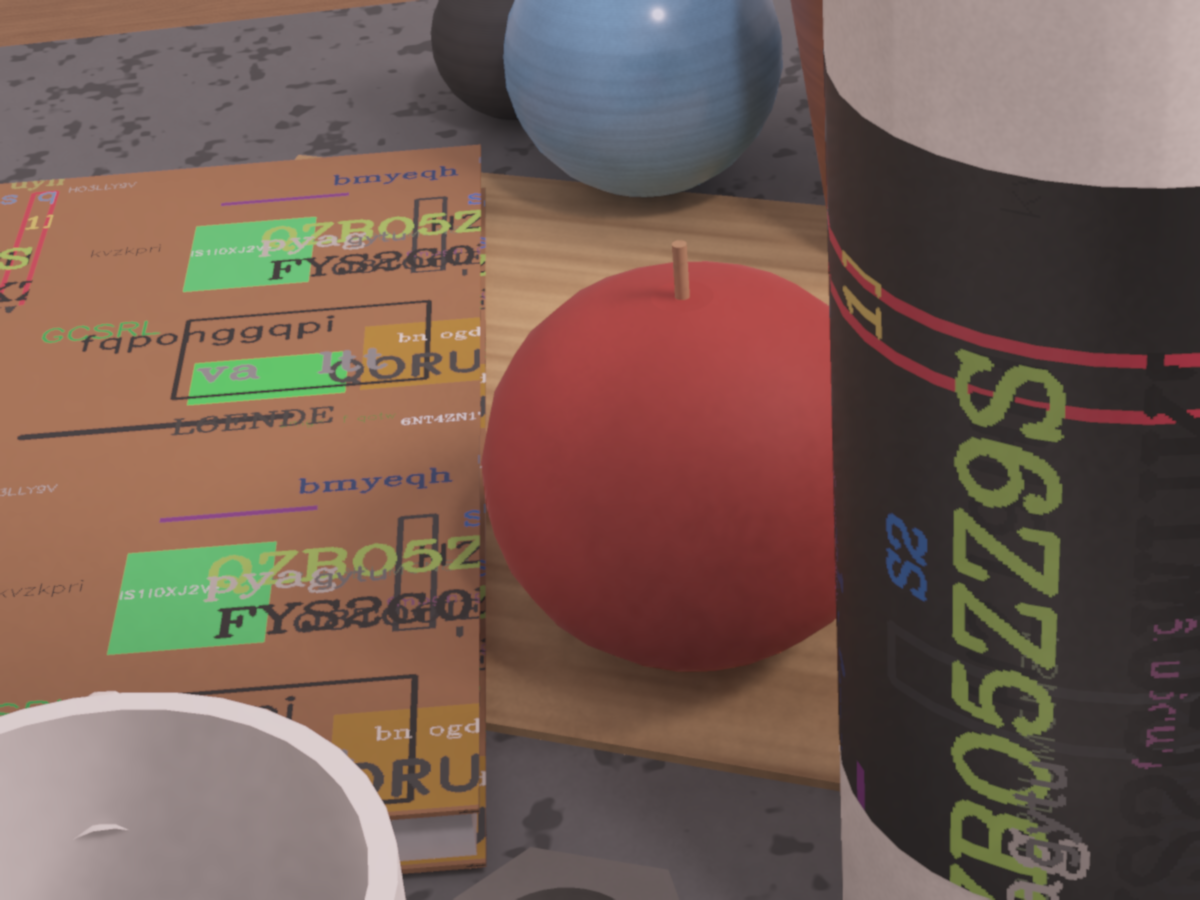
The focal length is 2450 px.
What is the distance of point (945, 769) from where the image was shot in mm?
325

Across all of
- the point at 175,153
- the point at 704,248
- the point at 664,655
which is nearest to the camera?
the point at 664,655

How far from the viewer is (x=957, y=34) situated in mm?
267

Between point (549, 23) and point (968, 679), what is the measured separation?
0.929 feet

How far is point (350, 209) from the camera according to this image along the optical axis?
22.61 inches

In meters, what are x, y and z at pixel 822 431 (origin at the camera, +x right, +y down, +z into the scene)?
(0.037, -0.003, 0.405)

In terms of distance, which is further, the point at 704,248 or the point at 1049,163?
the point at 704,248

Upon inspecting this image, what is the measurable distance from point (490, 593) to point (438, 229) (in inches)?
4.95

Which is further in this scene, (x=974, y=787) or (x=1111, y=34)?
(x=974, y=787)

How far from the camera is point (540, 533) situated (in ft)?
1.351

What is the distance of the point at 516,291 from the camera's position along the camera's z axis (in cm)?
56.2

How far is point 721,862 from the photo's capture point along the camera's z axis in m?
0.402

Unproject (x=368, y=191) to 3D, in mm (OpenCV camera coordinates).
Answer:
(-55, -61, 581)

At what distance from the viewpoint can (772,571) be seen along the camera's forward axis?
0.405 meters

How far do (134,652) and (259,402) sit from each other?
3.28 inches

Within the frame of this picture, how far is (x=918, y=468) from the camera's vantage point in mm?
303

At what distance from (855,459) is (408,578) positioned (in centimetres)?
15.1

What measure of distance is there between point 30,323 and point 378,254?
0.079m

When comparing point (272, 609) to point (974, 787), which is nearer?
point (974, 787)

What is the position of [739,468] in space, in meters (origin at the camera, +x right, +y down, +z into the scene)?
(0.023, 0.003, 0.399)

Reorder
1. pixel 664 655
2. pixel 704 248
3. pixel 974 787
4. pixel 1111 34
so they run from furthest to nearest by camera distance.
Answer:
1. pixel 704 248
2. pixel 664 655
3. pixel 974 787
4. pixel 1111 34

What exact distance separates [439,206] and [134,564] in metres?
0.146

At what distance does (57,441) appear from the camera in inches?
19.60
